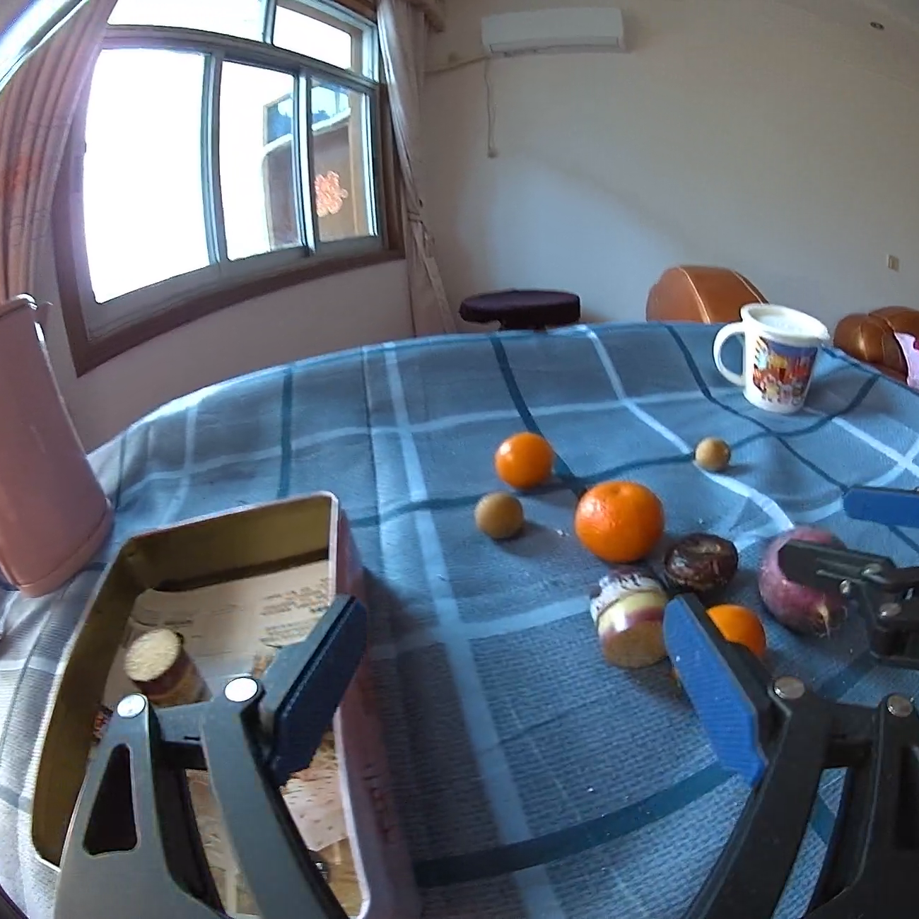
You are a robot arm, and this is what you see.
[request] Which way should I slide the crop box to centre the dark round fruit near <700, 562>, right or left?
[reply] Right.
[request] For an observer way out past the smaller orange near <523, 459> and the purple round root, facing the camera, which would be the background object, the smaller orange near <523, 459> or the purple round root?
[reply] The purple round root.
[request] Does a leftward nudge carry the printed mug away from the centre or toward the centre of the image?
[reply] Toward the centre.
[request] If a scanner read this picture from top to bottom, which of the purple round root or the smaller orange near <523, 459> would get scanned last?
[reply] The purple round root.
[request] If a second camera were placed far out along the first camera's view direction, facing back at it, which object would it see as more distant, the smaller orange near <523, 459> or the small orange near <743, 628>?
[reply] The small orange.
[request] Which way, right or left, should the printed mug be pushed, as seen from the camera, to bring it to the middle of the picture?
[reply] Left.
